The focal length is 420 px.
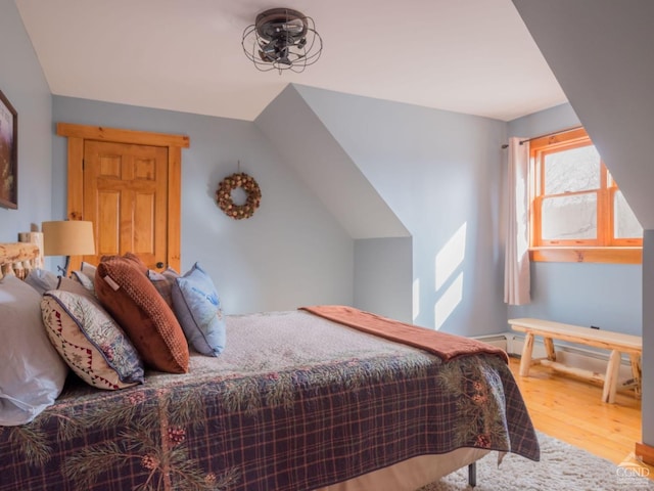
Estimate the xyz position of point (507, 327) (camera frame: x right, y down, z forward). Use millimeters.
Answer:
(1891, 863, 4395)

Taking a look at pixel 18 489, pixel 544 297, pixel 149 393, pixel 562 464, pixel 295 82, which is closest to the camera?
pixel 18 489

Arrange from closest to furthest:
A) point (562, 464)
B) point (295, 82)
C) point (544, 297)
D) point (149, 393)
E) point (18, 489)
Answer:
point (18, 489) < point (149, 393) < point (562, 464) < point (295, 82) < point (544, 297)

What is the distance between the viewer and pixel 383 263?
4.30m

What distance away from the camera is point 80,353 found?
127 centimetres

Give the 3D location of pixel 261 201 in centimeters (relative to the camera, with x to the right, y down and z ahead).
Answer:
(-68, -46, 432)

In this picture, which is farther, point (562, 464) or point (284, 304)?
point (284, 304)

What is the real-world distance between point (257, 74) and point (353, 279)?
252cm

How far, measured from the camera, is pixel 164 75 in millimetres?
3145

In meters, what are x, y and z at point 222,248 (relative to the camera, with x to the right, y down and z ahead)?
(-1.04, 0.03, 4.14)

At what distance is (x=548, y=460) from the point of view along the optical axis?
2.18 m

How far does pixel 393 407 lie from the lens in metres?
1.63

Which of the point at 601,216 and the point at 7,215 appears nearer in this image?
the point at 7,215

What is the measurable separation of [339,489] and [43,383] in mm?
1034

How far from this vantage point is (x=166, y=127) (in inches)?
154

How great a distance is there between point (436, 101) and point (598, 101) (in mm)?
2025

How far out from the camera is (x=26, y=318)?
4.02ft

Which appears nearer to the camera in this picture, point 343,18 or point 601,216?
point 343,18

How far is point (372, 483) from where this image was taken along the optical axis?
1589 millimetres

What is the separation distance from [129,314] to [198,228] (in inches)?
105

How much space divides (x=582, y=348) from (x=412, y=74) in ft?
8.88

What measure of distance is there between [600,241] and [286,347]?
3.06 meters

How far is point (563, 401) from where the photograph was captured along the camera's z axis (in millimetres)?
3031
